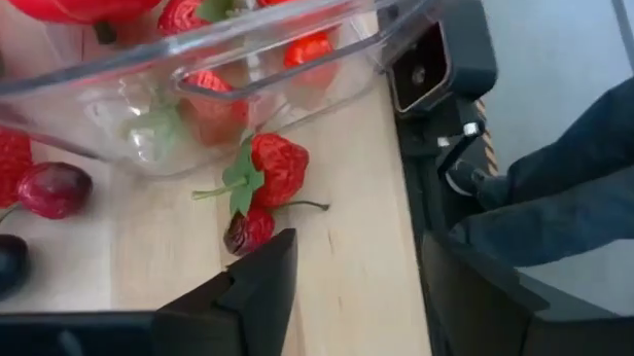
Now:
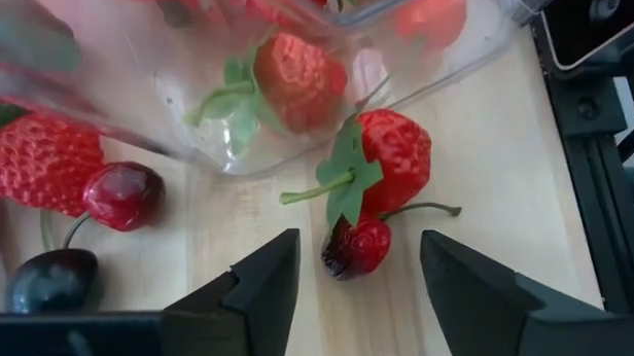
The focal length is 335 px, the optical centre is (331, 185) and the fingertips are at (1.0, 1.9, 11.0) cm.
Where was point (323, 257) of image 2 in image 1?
[224, 239]
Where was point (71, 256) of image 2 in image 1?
[3, 241]
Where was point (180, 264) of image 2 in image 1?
[104, 247]
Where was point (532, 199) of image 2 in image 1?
[379, 199]
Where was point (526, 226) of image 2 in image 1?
[374, 219]
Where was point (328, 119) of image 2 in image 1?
[233, 136]
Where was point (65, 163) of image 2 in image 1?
[1, 161]
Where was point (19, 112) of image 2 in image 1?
out of view
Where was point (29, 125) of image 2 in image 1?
out of view
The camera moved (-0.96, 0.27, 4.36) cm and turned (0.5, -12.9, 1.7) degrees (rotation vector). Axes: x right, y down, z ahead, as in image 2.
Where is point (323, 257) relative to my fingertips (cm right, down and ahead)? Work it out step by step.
In image 1: (224, 239)
Lens distortion: small
Without the rotation = (224, 239) rotated by (-0.5, 12.9, -1.7) degrees = (304, 242)
Disparity in x = 304 - 323 = -19 px
Pixels from centre = 304 - 331 = -27 px
Depth = (focal length * move right - pixels from centre * move ahead) / disparity = (335 * (-0.96) - (-27) * 4.36) / (-19) = (-321.6 - (-117.72)) / (-19) = -203.88 / (-19) = 10.7 cm
Right of the camera = (x - centre x) * depth / focal length = (323 - 331) * 10.7 / 335 = -0.3 cm
Down from the camera = (y - centre y) * depth / focal length = (257 - 185) * 10.7 / 335 = 2.3 cm
Offset = (right, down, depth) - fingertips = (-0.3, 2.3, 10.7) - (1.0, 1.9, 11.0) = (-1.3, 0.4, -0.3) cm
Would closing now pinch that exact spot? yes
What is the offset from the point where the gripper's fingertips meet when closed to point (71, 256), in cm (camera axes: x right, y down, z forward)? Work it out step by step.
In image 1: (3, 241)
Lens distortion: small
Without the rotation = (3, 241) rotated by (-0.5, 12.9, -1.7) degrees = (127, 242)
Disparity in x = 127 - 71 = 56 px
Pixels from centre = 127 - 331 = -204 px
Depth = (focal length * move right - pixels from centre * move ahead) / disparity = (335 * (-0.96) - (-204) * 4.36) / 56 = (-321.6 - (-889.44)) / 56 = 567.84 / 56 = 10.1 cm
Right of the camera ≈ -8.0 cm
Down from the camera ≈ 2.2 cm
Offset = (right, down, depth) - fingertips = (-8.0, 2.2, 10.1) - (1.0, 1.9, 11.0) = (-9.0, 0.3, -0.9) cm
Would closing now pinch that exact spot? no
